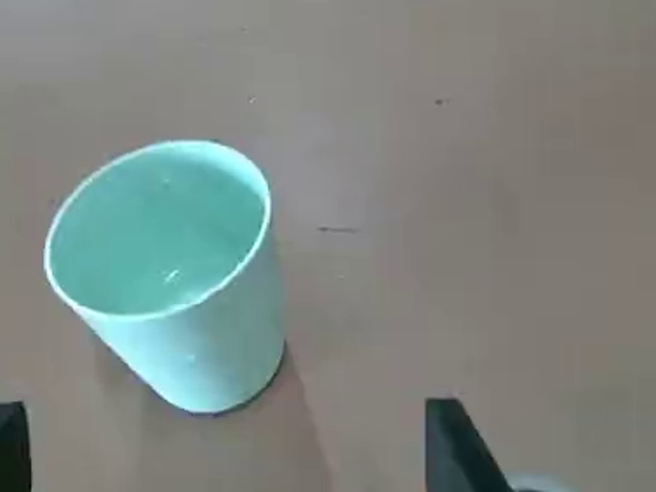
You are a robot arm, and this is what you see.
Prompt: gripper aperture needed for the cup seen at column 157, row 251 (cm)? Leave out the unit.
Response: 9.8

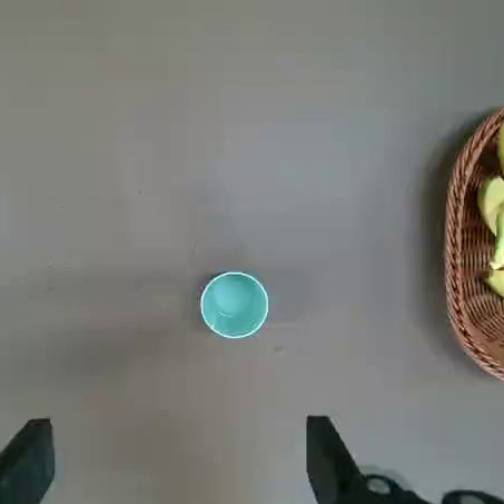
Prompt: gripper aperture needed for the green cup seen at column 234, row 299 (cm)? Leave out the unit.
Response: 8.2

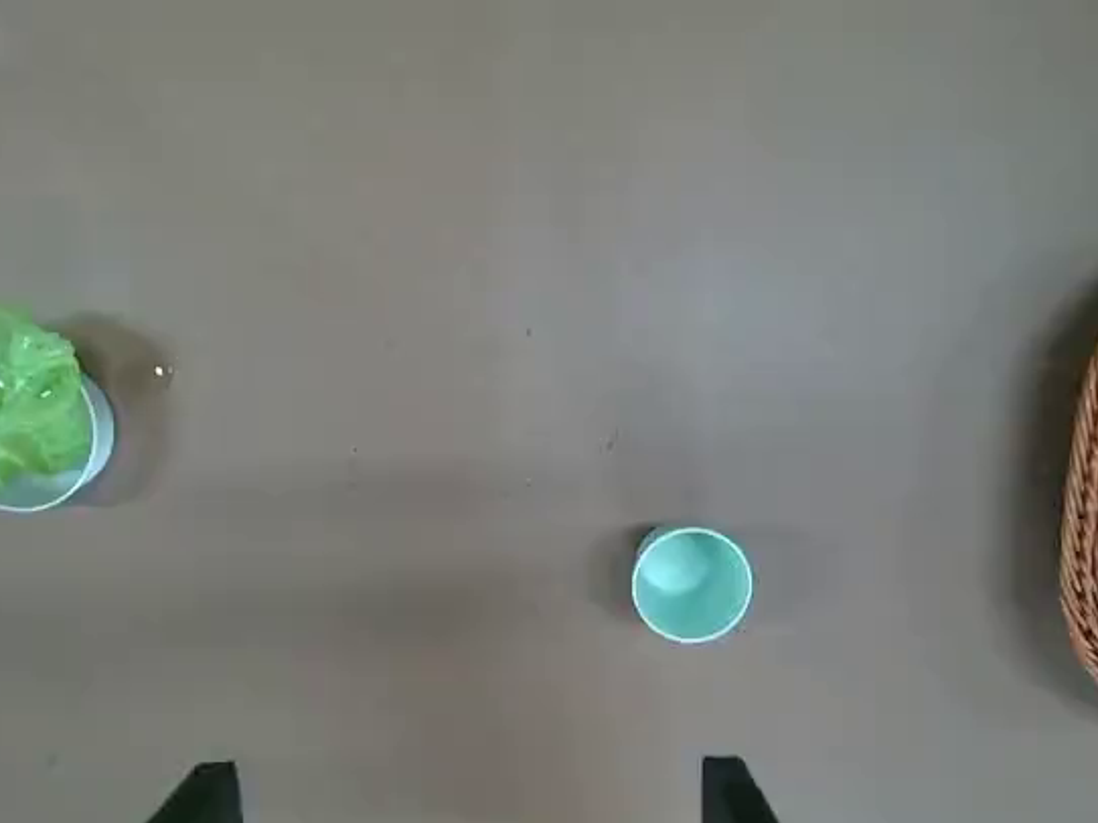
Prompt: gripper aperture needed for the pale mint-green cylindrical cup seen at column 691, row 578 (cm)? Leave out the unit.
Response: 8.5

